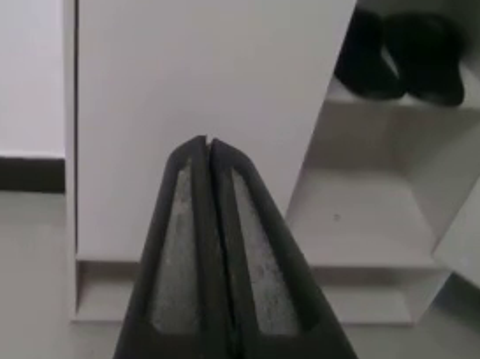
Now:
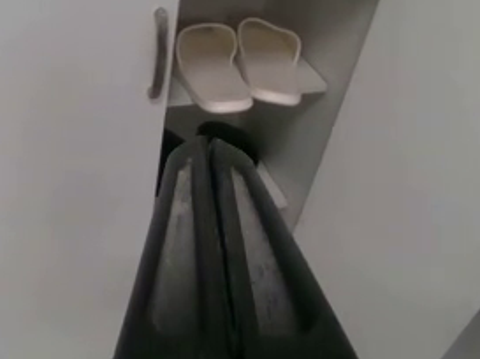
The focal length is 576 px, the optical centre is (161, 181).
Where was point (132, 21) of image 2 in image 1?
out of view
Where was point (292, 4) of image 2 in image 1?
out of view
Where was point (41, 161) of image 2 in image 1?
out of view
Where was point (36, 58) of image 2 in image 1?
out of view
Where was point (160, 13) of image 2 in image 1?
out of view
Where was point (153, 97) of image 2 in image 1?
out of view
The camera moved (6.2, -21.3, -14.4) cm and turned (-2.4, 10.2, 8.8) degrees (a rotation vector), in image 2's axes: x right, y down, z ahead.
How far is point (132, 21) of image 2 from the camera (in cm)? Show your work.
Same point in image 1: out of view, so can't triangulate
Depth by eye: about 50.6 cm
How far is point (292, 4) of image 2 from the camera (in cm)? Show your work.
Same point in image 1: out of view, so can't triangulate
Depth by eye: about 80.6 cm
